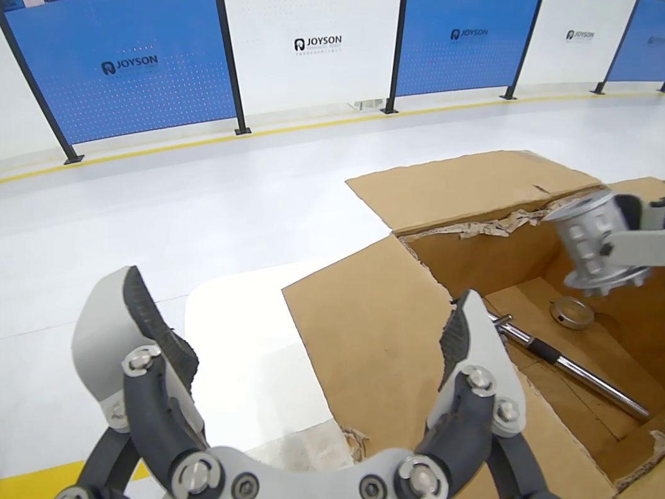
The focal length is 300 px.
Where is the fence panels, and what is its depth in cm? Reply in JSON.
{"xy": [120, 82], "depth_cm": 218.1}
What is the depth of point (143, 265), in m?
1.463
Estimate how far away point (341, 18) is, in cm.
229.6
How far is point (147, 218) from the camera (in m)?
1.751
